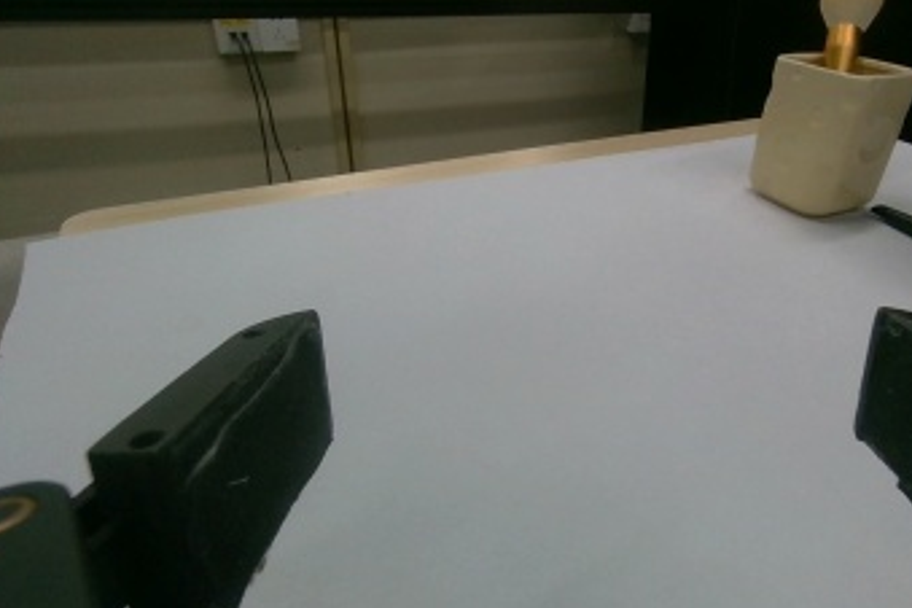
The breadth of the cream wooden cup is about 9.9 centimetres.
In this image, the depth of the cream wooden cup is roughly 42.2 centimetres.
